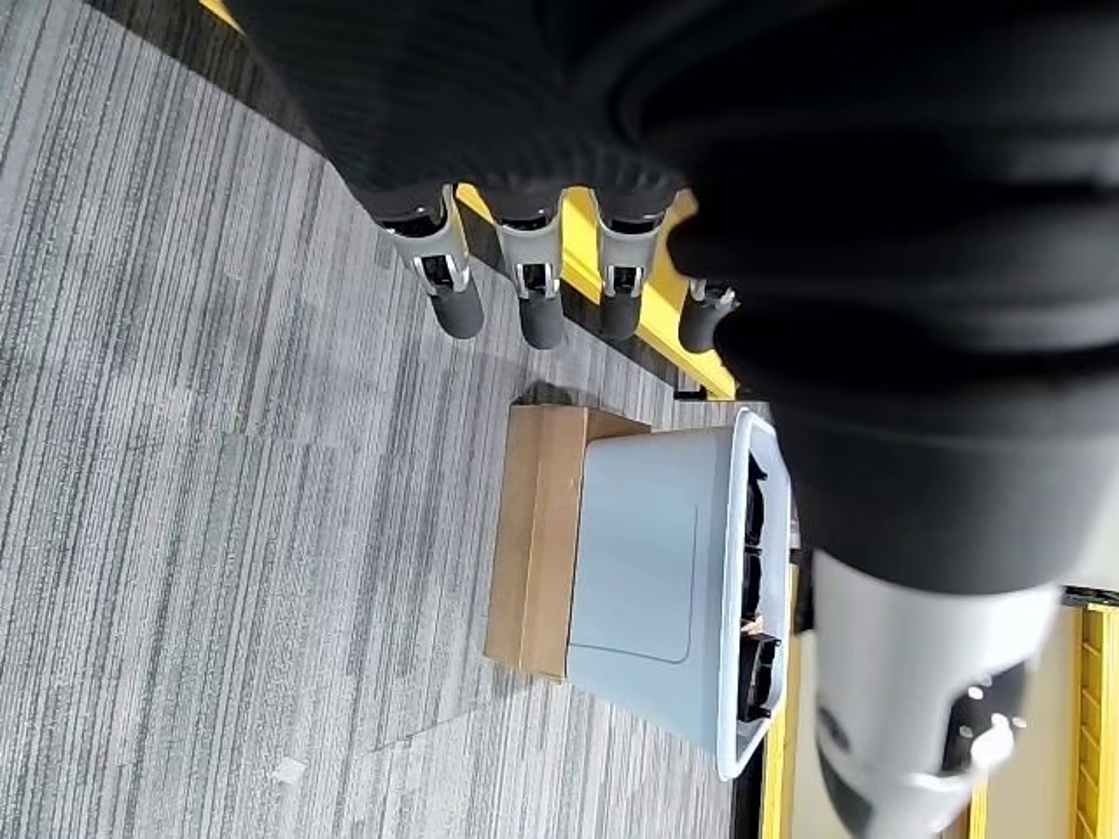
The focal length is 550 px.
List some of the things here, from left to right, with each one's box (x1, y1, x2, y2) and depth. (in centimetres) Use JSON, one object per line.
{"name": "black plastic part", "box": [430, 281, 484, 339], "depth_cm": 16.8}
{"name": "brown cardboard box", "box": [484, 406, 650, 680], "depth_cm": 92.9}
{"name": "black plastic part", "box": [519, 294, 565, 350], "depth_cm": 18.6}
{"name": "light blue plastic bin", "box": [566, 409, 790, 780], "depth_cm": 81.3}
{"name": "black plastic part", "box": [600, 294, 642, 341], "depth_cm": 18.3}
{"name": "black plastic part", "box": [678, 294, 729, 353], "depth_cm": 17.1}

